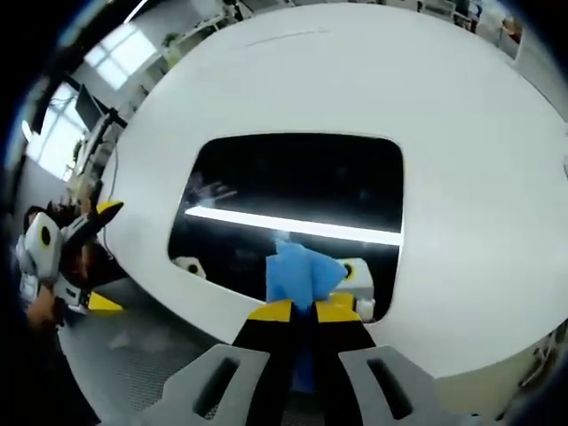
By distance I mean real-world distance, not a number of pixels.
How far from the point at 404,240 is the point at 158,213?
29.4cm

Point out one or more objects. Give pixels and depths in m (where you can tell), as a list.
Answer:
- mirror (293, 213)
- smooth white round-edged table (355, 80): 0.196 m

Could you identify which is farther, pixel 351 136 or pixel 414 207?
pixel 351 136

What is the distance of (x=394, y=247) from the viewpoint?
12.9 cm

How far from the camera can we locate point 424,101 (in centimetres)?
16.2

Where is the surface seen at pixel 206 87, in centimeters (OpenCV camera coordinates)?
(-18.9, -27.5, 29.6)

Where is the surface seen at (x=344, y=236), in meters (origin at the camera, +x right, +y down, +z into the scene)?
(0.039, 0.016, 0.142)

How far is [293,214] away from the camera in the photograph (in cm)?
15.7

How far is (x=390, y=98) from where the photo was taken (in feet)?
0.573

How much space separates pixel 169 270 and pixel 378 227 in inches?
8.90

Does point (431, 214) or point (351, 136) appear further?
point (351, 136)

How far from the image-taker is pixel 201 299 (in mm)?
160

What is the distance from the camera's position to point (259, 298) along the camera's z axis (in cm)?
14.4

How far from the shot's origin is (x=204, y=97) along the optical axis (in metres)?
0.280

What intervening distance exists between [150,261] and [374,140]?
0.308 metres

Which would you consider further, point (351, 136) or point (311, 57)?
point (311, 57)

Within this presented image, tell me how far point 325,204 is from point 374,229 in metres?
0.045

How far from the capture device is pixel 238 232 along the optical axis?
0.543 feet
